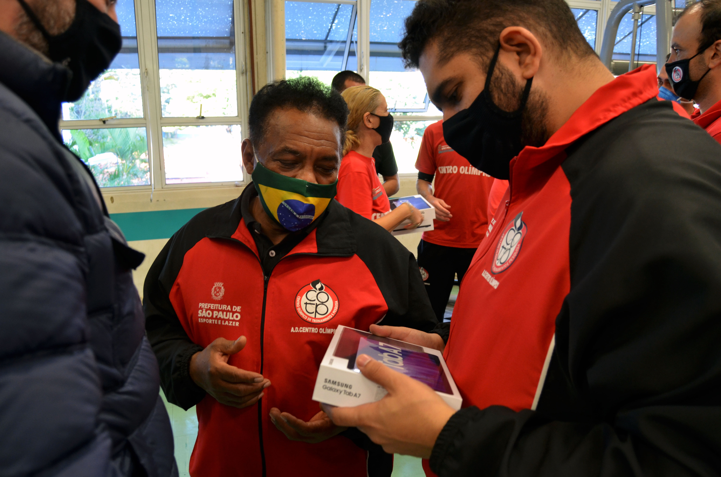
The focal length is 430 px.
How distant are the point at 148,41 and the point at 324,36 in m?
1.96

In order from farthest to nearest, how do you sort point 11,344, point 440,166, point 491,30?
1. point 440,166
2. point 491,30
3. point 11,344

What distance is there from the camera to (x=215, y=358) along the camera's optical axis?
108 cm

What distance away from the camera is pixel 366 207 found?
2369 millimetres

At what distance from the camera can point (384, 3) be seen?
5199 mm

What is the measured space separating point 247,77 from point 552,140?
4457 millimetres

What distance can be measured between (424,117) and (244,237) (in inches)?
185

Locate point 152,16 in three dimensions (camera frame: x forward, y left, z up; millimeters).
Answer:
(4246, 2050, 2193)

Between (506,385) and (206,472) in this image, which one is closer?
(506,385)

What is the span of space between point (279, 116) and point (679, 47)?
1983 millimetres

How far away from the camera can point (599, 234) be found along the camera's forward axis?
636 mm

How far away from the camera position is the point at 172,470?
2.19 ft

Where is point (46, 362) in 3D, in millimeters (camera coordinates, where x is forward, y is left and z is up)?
(439, 320, -126)

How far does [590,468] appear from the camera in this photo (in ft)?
1.95

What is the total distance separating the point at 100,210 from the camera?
1.87 feet

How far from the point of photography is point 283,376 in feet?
3.83

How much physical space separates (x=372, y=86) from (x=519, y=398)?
8.58 feet

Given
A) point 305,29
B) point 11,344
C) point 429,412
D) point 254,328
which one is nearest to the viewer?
point 11,344

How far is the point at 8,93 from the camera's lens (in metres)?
0.45

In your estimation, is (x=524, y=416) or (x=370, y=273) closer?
(x=524, y=416)

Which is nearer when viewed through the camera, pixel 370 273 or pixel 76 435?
pixel 76 435

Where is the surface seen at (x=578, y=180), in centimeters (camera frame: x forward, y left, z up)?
(73, -37, 10)

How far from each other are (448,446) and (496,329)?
0.23 metres
